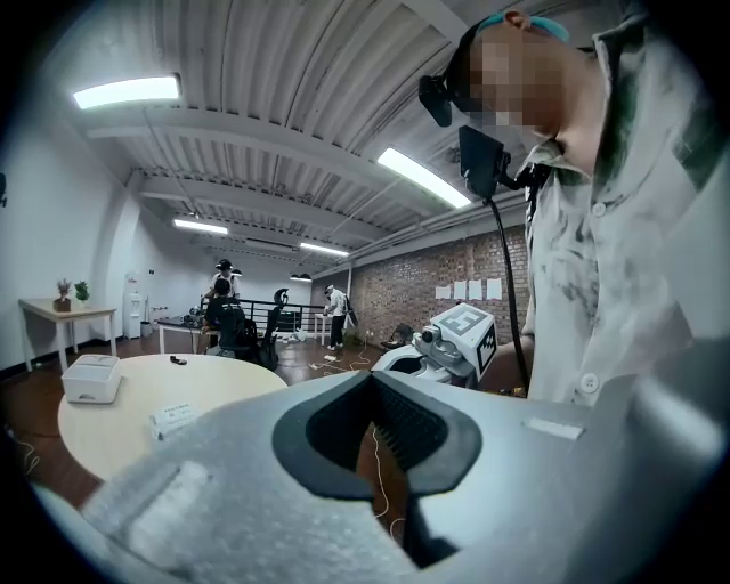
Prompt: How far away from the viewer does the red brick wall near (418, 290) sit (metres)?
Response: 3.40

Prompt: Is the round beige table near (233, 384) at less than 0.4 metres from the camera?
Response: No

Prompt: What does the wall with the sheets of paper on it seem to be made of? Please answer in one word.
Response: Brick

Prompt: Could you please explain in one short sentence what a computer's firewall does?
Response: A firewall monitors network traffic and blocks connections that its rules don't allow.

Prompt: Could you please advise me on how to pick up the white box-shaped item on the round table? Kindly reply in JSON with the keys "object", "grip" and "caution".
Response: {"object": "white box-shaped item", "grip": "hold it firmly by two opposite sides", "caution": "lift it gently and keep it level in case it is heavy or has loose parts"}

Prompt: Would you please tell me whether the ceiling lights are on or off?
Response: The ceiling lights are on.

